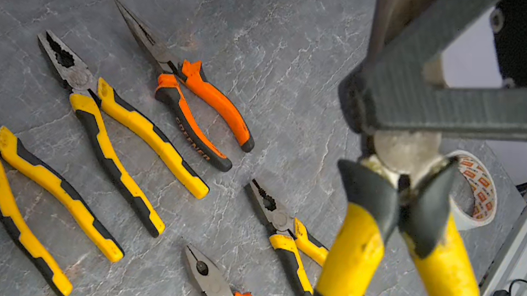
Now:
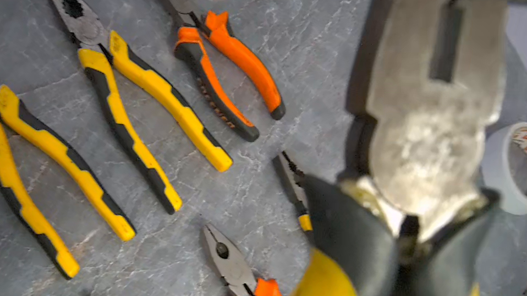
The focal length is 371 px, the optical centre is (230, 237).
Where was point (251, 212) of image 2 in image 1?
[227, 234]
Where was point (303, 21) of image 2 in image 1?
[266, 67]
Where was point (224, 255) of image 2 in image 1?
[204, 272]
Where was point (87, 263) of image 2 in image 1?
[79, 283]
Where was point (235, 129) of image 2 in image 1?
[210, 161]
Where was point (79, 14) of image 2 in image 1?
[70, 63]
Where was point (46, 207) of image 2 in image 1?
[41, 233]
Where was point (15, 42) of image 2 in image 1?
[12, 88]
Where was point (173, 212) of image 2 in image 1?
[157, 235]
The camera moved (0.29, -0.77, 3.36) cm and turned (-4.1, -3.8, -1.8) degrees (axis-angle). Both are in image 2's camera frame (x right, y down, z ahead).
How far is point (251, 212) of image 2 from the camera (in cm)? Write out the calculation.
Match in image 1: (227, 234)
Lens distortion: small
With the camera's turn undone = (227, 234) rotated by (4.1, 3.8, 1.8) degrees = (252, 208)
Disparity in y = 208 − 212 = -4 px, too small to triangulate
Estimated depth ≈ 30.3 cm
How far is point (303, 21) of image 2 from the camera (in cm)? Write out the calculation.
Match in image 1: (266, 67)
Lens distortion: small, but non-square pixels can throw off triangulation
Estimated depth ≈ 34.6 cm
